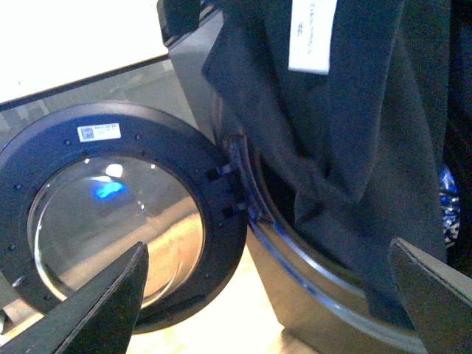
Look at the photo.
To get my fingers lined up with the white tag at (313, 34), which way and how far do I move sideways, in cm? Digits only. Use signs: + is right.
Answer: 3.5
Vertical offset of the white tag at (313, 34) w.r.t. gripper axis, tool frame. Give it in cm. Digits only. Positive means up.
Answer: 5.9
